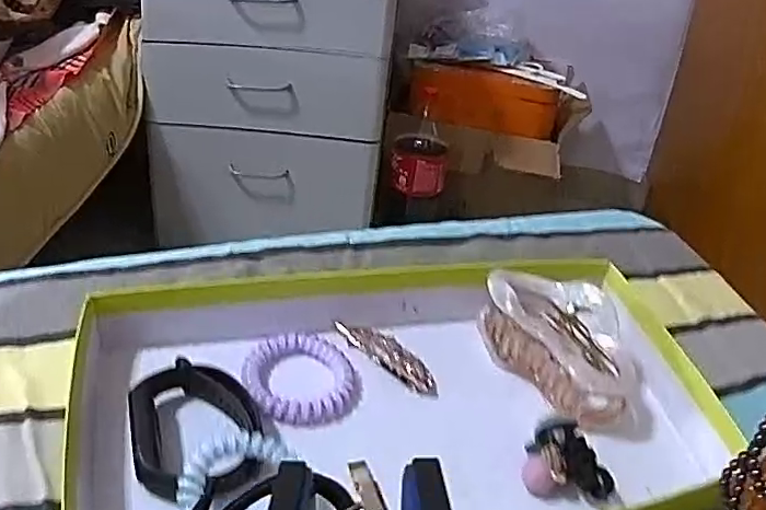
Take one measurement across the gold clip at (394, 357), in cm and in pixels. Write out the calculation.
Real size ≈ 5.4 cm
Edge pixels: (348, 325), (437, 388)
Size in the image = √((437 - 348)² + (388 - 325)²) = 109 px
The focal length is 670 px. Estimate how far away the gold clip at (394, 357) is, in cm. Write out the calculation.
Distance = focal length · real size / size in the image = 670 · 5.4 / 109 = 33.2 cm
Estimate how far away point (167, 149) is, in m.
1.067
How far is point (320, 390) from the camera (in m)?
0.307
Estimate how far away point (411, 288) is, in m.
0.339
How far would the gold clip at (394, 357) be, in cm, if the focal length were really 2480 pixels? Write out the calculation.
Distance = focal length · real size / size in the image = 2480 · 5.4 / 109 = 122.9 cm
